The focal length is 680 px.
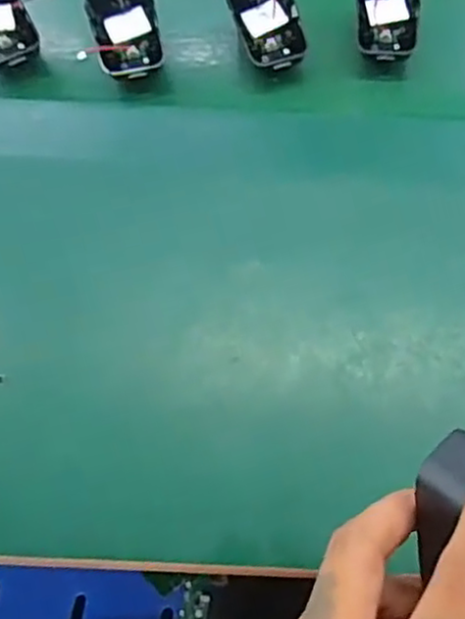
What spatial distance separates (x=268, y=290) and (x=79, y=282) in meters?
0.113

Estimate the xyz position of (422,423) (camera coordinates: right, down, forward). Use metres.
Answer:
(0.106, 0.064, 0.363)

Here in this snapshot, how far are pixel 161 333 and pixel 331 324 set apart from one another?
100 mm

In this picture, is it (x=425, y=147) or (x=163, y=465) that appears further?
(x=425, y=147)

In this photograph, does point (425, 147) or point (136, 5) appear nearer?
point (425, 147)

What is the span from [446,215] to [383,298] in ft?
0.238

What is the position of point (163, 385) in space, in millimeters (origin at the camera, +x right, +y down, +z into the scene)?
(-37, 44, 395)

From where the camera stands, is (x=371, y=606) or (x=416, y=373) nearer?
(x=371, y=606)

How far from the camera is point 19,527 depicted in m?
0.366

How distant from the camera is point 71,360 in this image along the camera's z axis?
1.344 ft

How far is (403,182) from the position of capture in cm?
43.6

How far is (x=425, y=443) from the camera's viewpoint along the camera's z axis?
35.8 cm

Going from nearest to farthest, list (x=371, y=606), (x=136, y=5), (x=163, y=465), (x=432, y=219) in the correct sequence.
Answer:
(x=371, y=606), (x=163, y=465), (x=432, y=219), (x=136, y=5)

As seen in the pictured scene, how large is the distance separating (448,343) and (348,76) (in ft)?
0.732

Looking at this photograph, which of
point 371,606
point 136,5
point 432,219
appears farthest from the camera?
point 136,5

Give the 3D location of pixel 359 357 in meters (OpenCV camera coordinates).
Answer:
(0.074, 0.028, 0.384)

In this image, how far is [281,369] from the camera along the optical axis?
38.8 cm

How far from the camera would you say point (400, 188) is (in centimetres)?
43.4

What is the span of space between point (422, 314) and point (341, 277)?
54mm

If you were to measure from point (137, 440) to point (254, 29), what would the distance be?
0.970 feet

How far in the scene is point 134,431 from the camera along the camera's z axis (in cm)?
38.7

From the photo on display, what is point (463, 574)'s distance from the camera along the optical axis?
6.66 inches

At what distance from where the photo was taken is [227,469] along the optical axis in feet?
1.201
